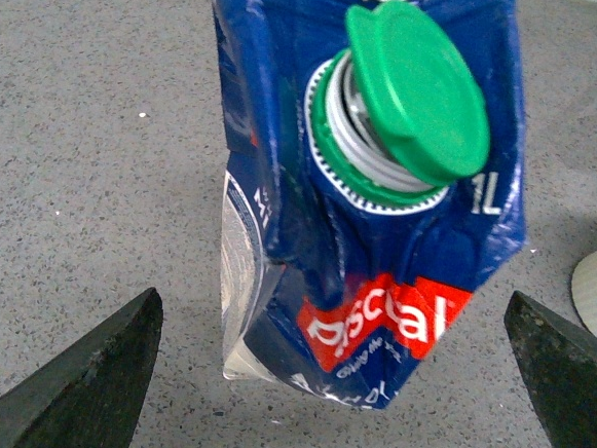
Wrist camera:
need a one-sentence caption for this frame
A crumpled blue and white drink carton sits between two dark gripper fingers above a grey speckled surface.
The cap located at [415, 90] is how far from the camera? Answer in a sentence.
The scene depth at the cap located at [415, 90] is 6.0 cm.
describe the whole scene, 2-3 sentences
A squashed blue and white carton with a green lid and a red logo patch is in the middle of the frame. Dark gripper fingers come in from the lower left and right, over a grey speckled surface. Part of a whitish object shows at the right edge.
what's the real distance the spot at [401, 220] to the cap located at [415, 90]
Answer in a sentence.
The segment joining the spot at [401, 220] and the cap located at [415, 90] has a length of 2.4 cm.
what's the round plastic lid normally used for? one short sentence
It closes the spout so the contents don't spill.
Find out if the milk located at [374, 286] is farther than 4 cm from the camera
yes
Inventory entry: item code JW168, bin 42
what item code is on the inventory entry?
JW168
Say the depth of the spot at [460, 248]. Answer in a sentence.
The distance between the lens and the spot at [460, 248] is 7.6 cm.
